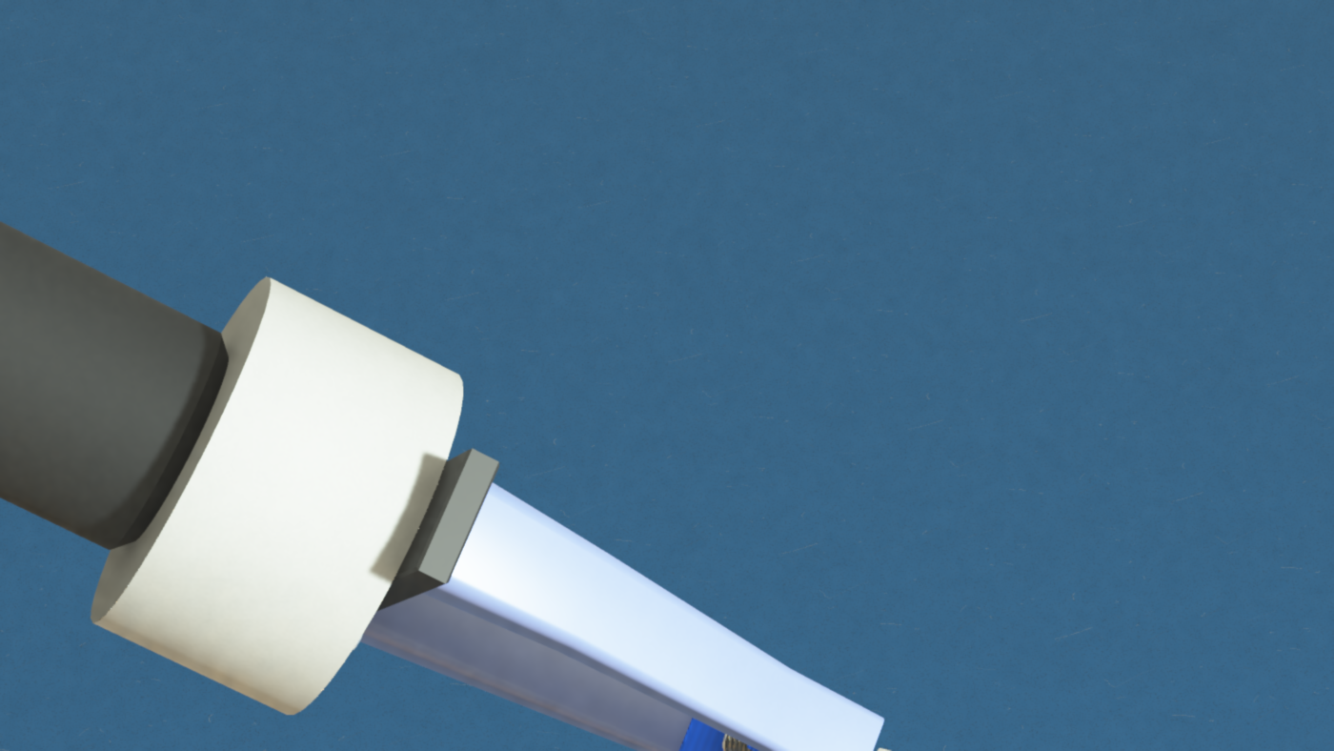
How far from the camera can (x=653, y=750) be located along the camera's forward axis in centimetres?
55.2

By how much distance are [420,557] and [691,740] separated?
9.7 centimetres

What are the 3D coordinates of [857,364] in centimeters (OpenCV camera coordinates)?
(18.4, -1.1, 284.2)

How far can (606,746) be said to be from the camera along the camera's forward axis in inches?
89.69

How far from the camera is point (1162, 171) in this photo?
325.6 centimetres

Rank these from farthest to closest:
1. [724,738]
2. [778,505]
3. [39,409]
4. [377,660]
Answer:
1. [778,505]
2. [377,660]
3. [724,738]
4. [39,409]

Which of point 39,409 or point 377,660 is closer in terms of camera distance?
point 39,409

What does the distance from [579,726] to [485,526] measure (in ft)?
0.26

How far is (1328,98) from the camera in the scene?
3446 millimetres

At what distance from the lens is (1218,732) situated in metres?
2.31

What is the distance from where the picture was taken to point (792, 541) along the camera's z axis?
2.55m

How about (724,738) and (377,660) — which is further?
(377,660)

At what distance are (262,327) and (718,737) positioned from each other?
0.415ft

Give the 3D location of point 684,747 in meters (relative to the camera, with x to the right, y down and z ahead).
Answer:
(0.003, 0.070, 0.552)

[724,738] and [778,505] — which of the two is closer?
[724,738]

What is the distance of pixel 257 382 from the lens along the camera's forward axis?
1.587 feet

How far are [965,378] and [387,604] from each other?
7.667 feet

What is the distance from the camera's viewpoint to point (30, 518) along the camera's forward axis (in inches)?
101.07

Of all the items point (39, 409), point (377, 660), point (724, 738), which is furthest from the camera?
point (377, 660)

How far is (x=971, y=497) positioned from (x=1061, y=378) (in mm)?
252

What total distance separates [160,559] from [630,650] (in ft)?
0.27

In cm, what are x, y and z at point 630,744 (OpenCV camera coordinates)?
(-0.7, 7.0, 55.4)

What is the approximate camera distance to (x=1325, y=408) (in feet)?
9.11
